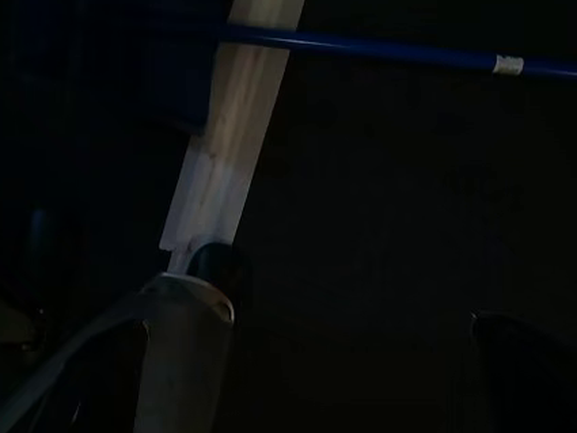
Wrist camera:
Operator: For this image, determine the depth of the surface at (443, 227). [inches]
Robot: 23.8 in.
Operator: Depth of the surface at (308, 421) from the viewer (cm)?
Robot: 60.3 cm.
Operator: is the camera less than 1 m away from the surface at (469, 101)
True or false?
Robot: True.
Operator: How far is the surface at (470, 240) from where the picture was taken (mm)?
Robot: 605 mm.
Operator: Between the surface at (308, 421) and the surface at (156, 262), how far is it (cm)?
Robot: 24.3 cm.
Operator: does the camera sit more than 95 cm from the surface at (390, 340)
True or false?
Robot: False.
